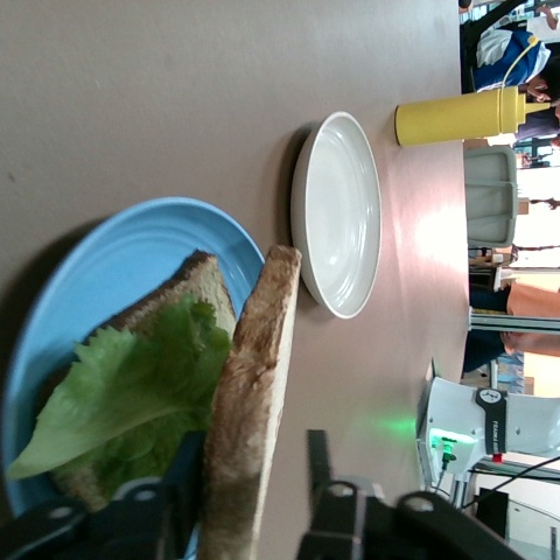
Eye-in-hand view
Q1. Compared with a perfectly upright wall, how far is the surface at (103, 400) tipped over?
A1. About 60 deg

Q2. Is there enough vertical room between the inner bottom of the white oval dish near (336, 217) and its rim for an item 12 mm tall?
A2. Yes

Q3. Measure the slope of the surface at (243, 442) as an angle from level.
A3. About 54 deg

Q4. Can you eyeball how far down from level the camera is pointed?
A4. About 30 deg

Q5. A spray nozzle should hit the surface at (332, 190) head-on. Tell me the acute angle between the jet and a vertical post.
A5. About 3 deg

